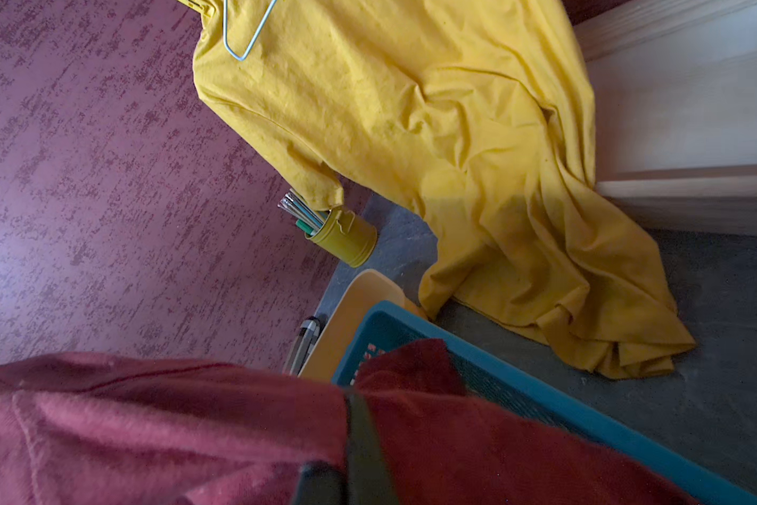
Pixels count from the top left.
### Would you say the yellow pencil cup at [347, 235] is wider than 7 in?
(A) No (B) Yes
(A)

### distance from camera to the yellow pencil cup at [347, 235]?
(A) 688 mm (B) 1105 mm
(A)

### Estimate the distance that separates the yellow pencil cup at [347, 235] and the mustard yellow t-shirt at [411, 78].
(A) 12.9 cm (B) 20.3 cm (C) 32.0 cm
(C)

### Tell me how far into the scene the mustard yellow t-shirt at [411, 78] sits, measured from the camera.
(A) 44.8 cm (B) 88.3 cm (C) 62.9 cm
(A)

